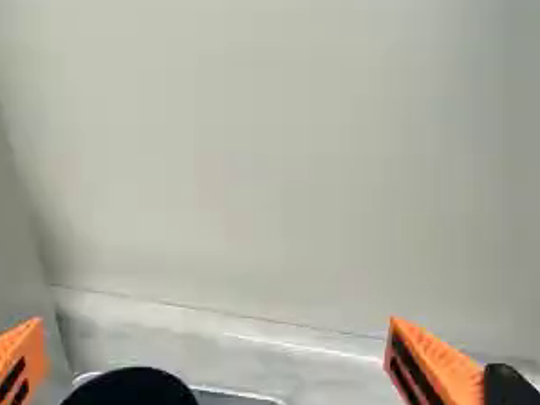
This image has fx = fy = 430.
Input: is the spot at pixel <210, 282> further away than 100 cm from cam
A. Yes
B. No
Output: B. No
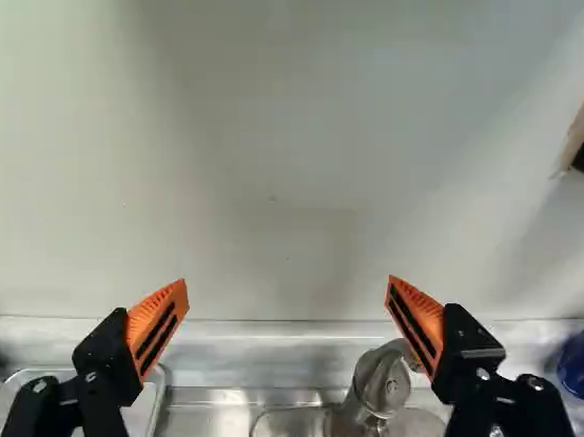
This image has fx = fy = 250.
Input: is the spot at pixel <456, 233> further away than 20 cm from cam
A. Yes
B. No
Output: A. Yes
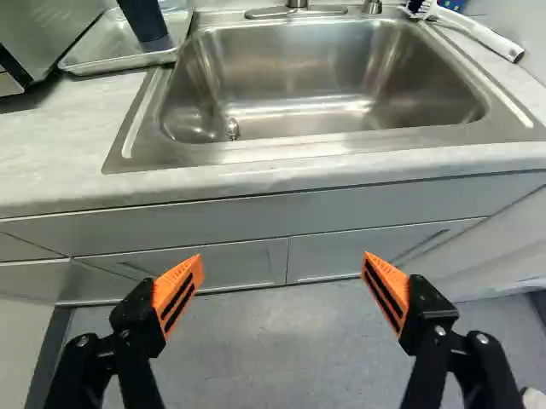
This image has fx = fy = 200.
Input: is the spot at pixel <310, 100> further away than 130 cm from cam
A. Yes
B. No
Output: B. No
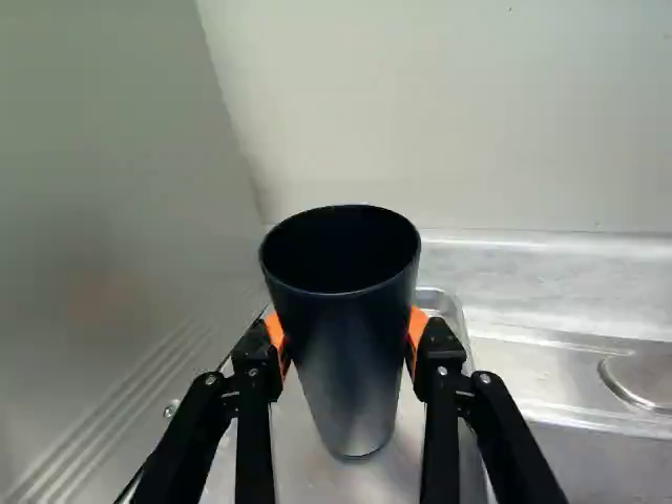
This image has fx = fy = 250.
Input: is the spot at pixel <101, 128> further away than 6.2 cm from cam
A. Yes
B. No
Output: A. Yes
